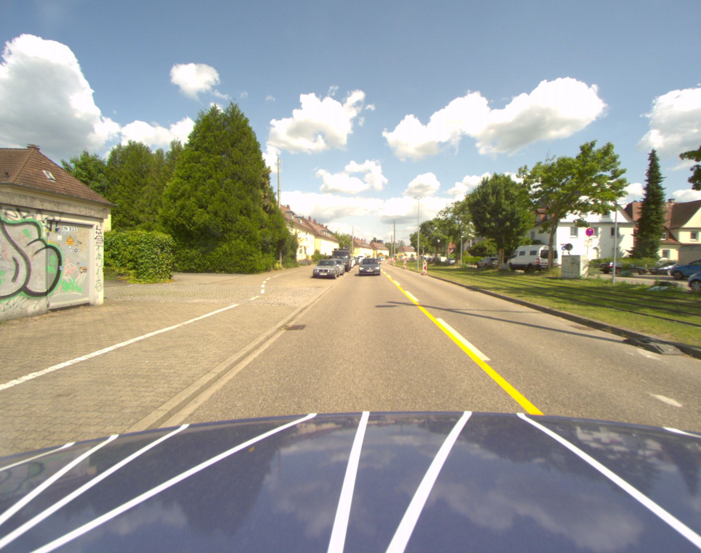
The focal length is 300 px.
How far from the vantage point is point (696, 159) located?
1144 centimetres

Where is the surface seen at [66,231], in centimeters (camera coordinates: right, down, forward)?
(-705, -115, 786)

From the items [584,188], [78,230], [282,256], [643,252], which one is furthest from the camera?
[643,252]

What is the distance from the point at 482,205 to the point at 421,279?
19157 mm

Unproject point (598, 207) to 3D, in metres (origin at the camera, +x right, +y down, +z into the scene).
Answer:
(17.69, -4.91, 20.28)

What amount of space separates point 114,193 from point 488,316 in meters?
45.2

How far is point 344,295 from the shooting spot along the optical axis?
13.3 m

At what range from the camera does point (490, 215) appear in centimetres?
3033

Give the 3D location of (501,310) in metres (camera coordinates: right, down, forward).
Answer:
(4.84, 1.07, 9.46)

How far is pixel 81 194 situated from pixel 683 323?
1591 inches

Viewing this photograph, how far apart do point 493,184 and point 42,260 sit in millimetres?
33640

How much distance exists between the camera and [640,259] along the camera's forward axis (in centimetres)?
3353

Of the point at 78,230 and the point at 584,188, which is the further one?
the point at 584,188

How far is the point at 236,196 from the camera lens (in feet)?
75.4

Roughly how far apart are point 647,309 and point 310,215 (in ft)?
230

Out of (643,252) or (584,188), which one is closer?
(584,188)

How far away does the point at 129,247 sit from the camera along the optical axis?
17.2 m

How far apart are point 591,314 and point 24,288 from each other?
1404cm

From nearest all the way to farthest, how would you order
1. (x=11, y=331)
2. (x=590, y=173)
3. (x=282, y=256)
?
(x=11, y=331), (x=590, y=173), (x=282, y=256)

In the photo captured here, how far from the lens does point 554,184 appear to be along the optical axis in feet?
68.4

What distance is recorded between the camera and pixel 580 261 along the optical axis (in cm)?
1927

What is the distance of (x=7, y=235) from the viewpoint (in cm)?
656
